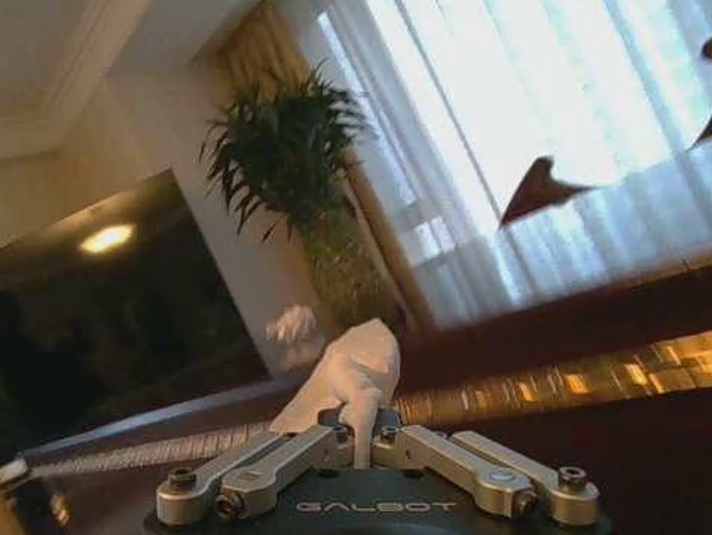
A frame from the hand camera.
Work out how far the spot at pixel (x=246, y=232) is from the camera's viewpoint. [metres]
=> about 3.162 metres
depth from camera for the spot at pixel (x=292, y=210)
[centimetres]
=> about 244.6 centimetres
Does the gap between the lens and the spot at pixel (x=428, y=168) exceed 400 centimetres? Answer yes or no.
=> no
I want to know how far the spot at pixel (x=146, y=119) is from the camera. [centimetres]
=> about 295.9 centimetres
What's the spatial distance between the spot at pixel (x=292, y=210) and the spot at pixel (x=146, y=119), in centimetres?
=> about 109.1 centimetres
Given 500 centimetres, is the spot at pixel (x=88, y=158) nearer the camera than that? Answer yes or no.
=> yes
